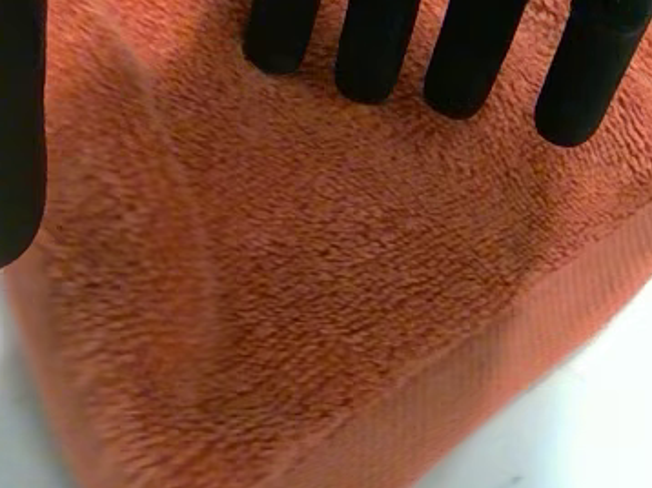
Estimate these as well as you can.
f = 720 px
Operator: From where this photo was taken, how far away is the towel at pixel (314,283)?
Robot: 14.3 cm.
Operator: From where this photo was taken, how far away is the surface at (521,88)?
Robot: 19.5 cm.
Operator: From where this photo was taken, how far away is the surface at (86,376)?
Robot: 11.6 cm.
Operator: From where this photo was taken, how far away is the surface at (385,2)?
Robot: 15.3 cm.
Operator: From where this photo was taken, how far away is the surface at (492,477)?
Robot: 13.5 cm.
